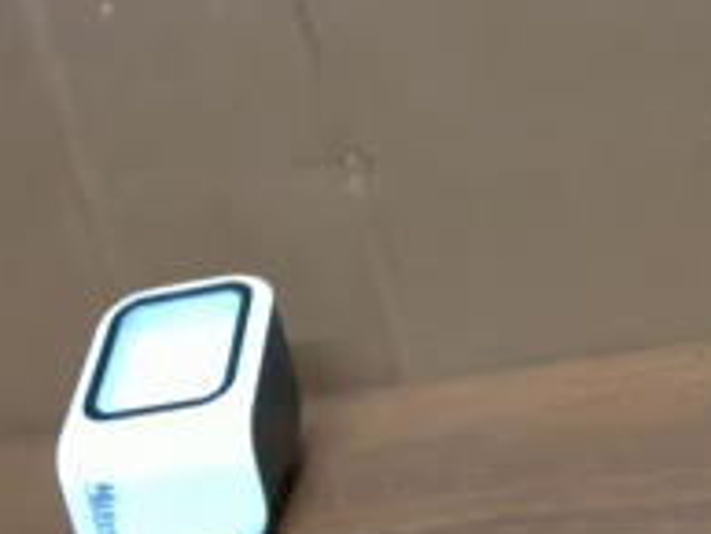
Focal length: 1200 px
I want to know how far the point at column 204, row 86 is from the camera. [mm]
Close to 633 mm.
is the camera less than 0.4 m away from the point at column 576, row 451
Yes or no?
No.
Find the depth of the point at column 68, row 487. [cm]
52.8 cm, roughly.
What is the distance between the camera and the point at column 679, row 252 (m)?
That's 0.598 m.
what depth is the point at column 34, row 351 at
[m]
It's 0.713 m away.
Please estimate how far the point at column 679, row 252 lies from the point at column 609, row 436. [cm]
I'd say 11.4 cm.
